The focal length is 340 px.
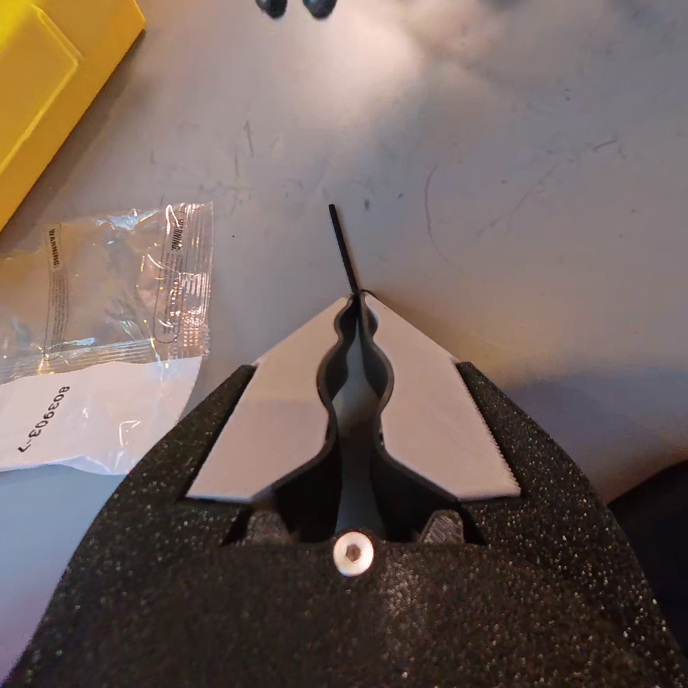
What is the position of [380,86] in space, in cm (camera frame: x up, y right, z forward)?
(13.5, 2.0, 17.5)

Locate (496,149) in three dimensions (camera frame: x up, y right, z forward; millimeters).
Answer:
(95, 75, 161)

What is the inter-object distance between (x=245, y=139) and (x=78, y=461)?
161 mm

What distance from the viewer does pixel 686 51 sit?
0.157 m

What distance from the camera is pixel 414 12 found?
0.595 feet

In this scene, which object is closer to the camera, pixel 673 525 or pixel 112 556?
pixel 112 556

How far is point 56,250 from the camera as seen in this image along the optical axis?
17.5cm

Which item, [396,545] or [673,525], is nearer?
[396,545]

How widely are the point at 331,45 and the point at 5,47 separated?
14.1 cm

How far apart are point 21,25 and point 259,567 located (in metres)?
0.217

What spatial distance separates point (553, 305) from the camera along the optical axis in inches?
5.66

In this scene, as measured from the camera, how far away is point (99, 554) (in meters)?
0.059

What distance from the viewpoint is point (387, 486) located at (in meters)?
0.076

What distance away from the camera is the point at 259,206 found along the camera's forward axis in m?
0.171

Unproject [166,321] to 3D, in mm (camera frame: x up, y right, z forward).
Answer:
(11, -79, 159)

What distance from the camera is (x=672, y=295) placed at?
138 millimetres

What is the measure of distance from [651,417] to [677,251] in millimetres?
74

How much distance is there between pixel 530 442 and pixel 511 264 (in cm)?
10.2

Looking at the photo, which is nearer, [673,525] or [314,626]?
[314,626]

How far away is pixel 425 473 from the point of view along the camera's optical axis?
6.8cm

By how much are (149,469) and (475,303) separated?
0.430 ft
